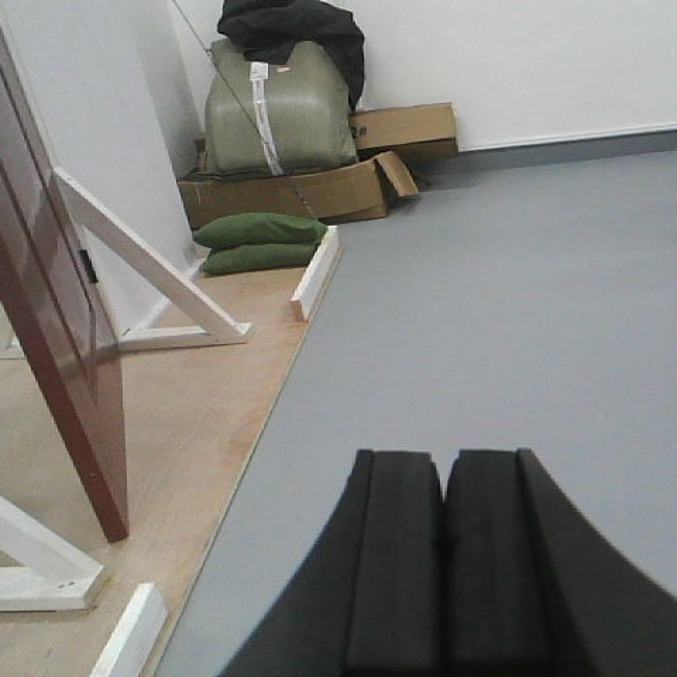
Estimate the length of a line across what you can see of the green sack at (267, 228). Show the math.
Real size ≈ 48.0 cm
Edge pixels: (193, 233), (324, 225)
Size in the image = √((324 − 193)² + (233 − 225)²) = 131 px
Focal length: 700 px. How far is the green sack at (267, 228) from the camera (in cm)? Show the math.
Distance from the camera = focal length × real size / size in the image = 700 × 48.0 / 131 = 256.5 cm
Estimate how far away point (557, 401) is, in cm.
169.5
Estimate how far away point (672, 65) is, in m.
3.22
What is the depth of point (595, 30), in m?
3.16
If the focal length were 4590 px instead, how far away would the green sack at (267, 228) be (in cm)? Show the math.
Distance from the camera = focal length × real size / size in the image = 4590 × 48.0 / 131 = 1681.8 cm
